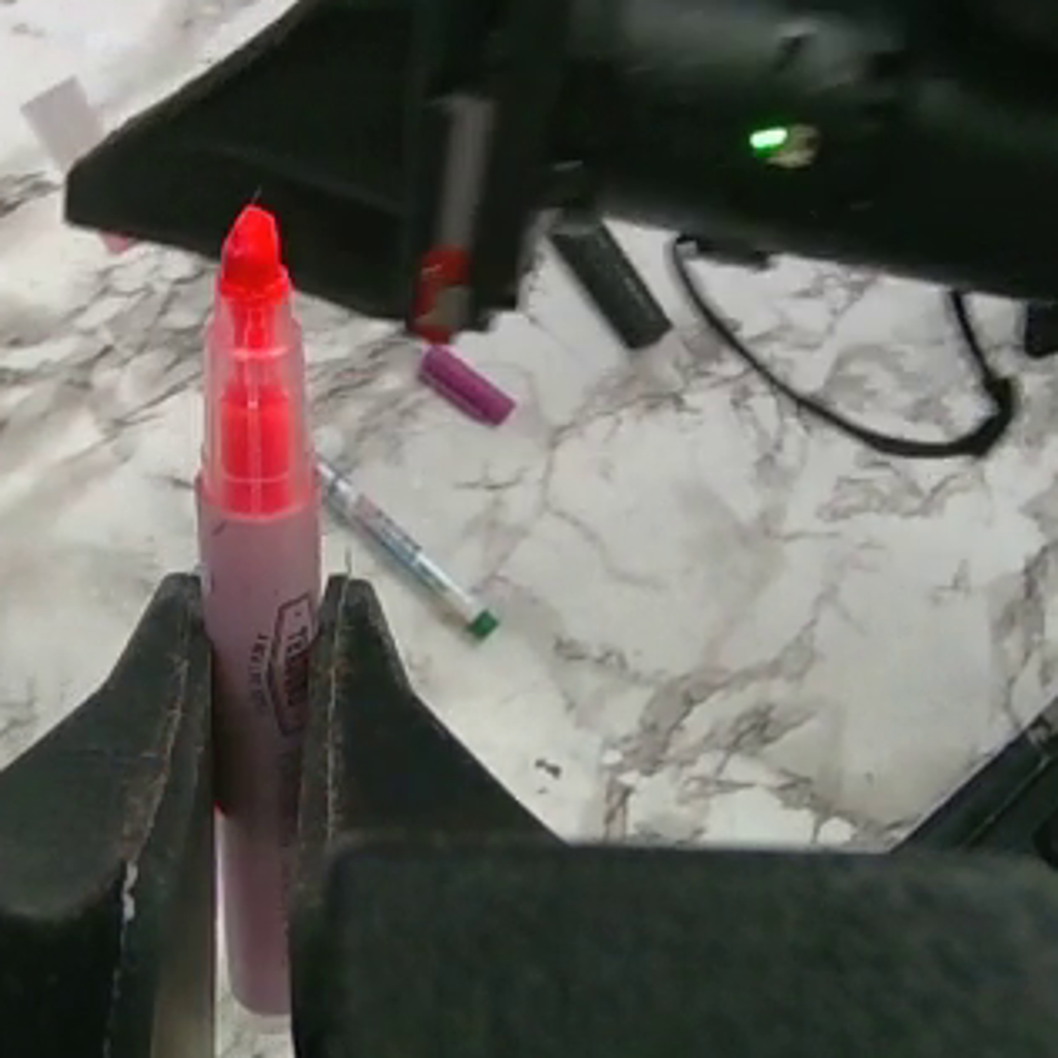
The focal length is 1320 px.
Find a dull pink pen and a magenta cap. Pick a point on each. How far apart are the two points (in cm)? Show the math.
Dull pink pen: pixel (256, 500), depth ≈ 11.2 cm
Magenta cap: pixel (443, 373), depth ≈ 51.9 cm
Gap across the image ≈ 5.8 cm
Depth gap = 51.9 - 11.2 = 40.7 cm
Total distance = √(gap across the image² + depth gap²) = √(5.8² + 40.7²) = 41.1 cm
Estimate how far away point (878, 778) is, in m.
0.50
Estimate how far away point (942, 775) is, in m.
0.51
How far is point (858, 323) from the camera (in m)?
0.63
